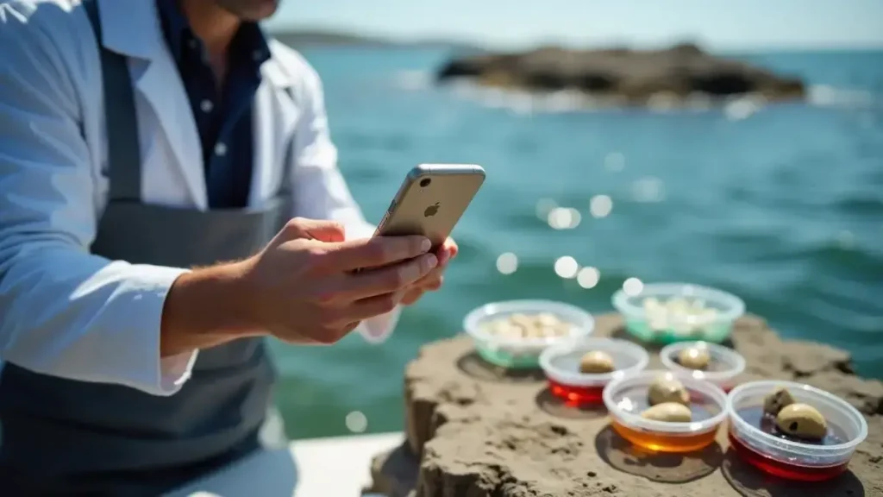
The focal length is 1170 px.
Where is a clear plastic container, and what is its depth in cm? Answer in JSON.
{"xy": [790, 449], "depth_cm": 94.7}
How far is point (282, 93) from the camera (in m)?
1.16
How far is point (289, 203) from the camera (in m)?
1.20
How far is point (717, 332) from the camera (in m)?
1.24
